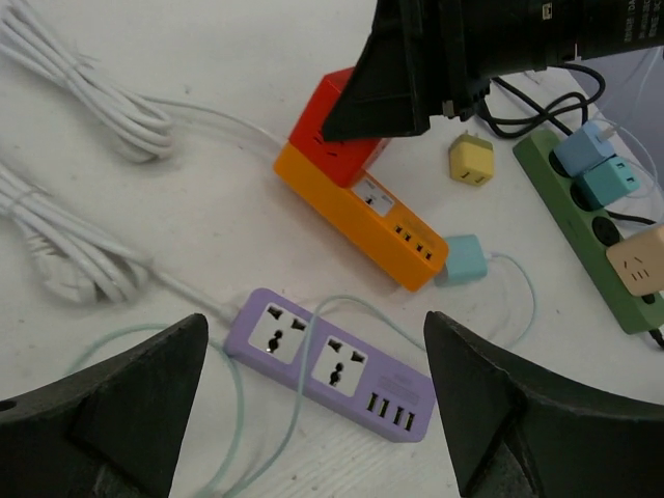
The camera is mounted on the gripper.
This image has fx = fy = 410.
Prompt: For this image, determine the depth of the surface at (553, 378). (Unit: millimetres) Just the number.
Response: 86

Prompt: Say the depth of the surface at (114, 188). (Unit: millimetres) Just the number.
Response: 311

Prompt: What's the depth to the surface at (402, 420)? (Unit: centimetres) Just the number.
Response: 28.7

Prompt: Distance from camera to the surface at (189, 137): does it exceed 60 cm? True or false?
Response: false

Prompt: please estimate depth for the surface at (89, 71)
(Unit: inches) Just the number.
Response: 12.6

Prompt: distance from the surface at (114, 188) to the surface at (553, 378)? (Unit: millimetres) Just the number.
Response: 324

